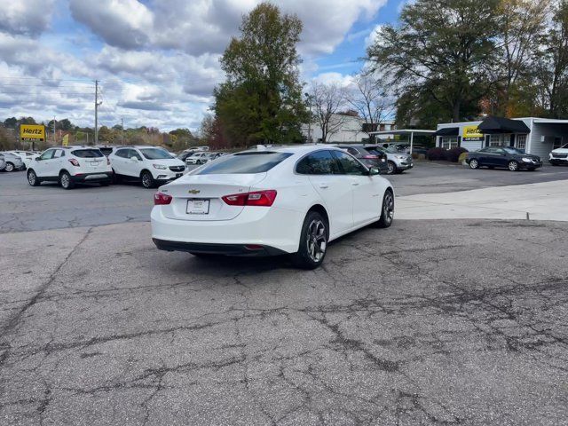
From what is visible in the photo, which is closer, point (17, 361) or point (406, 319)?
point (17, 361)

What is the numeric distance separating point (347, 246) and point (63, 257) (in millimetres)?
4240

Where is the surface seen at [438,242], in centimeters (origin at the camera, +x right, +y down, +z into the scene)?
(241, 46, 739)

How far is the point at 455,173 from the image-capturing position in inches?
1057

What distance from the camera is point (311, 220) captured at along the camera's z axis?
584cm

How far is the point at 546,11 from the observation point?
48.8m

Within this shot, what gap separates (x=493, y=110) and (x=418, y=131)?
10.5 meters

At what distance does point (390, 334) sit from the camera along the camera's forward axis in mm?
4000

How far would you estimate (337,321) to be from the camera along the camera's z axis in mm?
4285

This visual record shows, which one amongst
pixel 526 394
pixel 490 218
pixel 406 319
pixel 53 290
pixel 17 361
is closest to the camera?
pixel 526 394

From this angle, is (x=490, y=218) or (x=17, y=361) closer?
(x=17, y=361)

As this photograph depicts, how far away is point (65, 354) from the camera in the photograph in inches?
147

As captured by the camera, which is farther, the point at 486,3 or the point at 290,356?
the point at 486,3

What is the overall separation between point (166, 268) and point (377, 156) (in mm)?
19080

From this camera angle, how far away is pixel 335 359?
356 centimetres

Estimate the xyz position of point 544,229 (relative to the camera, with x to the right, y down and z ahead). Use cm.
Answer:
(460, 29, 838)

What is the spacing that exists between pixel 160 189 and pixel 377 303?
2954 millimetres

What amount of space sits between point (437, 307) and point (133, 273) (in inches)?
145

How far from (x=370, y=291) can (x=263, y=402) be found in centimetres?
241

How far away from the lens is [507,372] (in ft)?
11.0

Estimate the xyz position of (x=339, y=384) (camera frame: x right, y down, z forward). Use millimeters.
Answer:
(375, 1160, 3207)

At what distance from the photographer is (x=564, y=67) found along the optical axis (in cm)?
5003

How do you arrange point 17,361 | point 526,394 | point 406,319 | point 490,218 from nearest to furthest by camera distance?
point 526,394 → point 17,361 → point 406,319 → point 490,218
